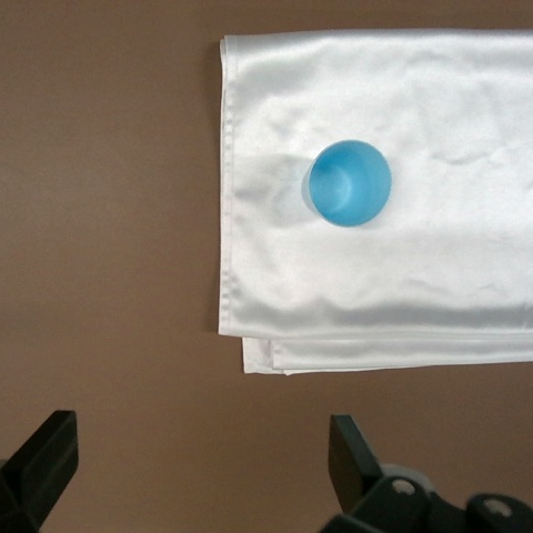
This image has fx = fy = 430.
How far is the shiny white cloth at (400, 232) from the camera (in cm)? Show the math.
Physical span ≈ 35.8 cm
Endpoints: (400, 30), (400, 366)
Span in pixels = 366 - 30 = 336 px
Distance from the camera = focal length × physical span / span in pixels = 430 × 35.8 / 336 = 45.8 cm
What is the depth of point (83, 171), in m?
0.455
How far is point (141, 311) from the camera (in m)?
0.475
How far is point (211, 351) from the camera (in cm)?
48.4
